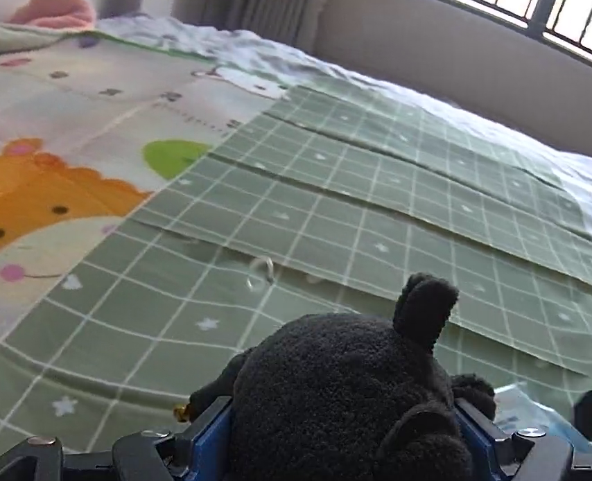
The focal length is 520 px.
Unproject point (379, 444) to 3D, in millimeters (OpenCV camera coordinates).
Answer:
(17, 43, 102)

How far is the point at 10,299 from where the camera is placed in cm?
30.1

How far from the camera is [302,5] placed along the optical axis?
1.89m

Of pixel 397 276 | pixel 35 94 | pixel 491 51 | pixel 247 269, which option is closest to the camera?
pixel 247 269

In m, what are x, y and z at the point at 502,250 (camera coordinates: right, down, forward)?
(0.234, 0.009, 0.559)

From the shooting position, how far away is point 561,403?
0.35 meters

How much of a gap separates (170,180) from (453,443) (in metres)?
0.44

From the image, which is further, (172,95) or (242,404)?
(172,95)

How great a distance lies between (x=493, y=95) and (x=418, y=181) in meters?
1.54

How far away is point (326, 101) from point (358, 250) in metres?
0.47

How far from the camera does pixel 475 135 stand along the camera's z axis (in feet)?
3.37

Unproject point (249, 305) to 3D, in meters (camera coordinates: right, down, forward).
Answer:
(-0.033, 0.045, 0.360)

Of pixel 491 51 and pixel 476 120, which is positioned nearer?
pixel 476 120

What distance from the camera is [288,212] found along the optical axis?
503 mm

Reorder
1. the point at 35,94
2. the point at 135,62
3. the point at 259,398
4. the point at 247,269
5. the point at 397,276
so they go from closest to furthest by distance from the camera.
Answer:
the point at 259,398 < the point at 247,269 < the point at 397,276 < the point at 35,94 < the point at 135,62

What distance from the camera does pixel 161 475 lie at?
8.0cm

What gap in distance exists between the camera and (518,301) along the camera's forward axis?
48.0cm

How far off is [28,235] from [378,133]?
1.907 ft

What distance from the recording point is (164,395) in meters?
0.27

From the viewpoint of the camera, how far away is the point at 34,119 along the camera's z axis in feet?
1.79

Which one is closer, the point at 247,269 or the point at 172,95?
the point at 247,269

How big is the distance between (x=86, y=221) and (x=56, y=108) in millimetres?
273

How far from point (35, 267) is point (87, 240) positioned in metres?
0.05
